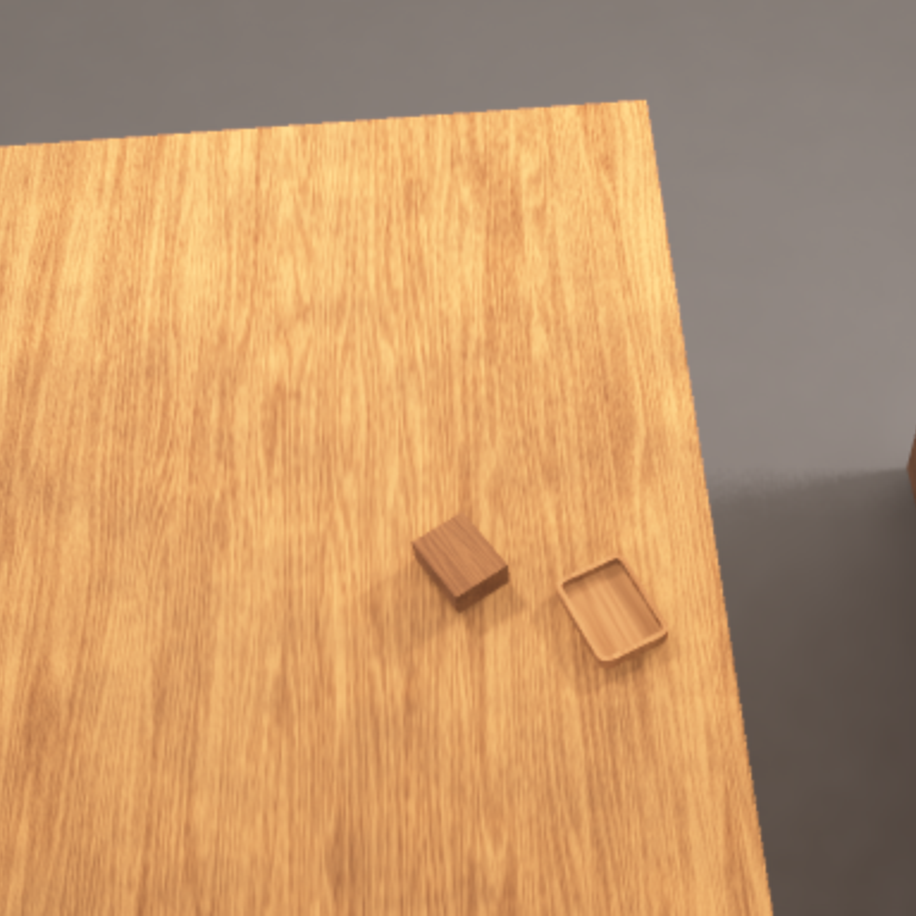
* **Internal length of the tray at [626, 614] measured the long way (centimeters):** 6.6
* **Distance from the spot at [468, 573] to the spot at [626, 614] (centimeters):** 11.2
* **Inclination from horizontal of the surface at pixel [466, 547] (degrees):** 0
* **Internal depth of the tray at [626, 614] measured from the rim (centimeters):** 0.8
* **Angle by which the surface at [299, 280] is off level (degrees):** 0
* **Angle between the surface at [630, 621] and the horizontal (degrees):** 0
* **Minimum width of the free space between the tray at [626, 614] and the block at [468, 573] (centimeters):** 3.5
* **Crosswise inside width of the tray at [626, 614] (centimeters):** 4.7
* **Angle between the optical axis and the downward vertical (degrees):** 36
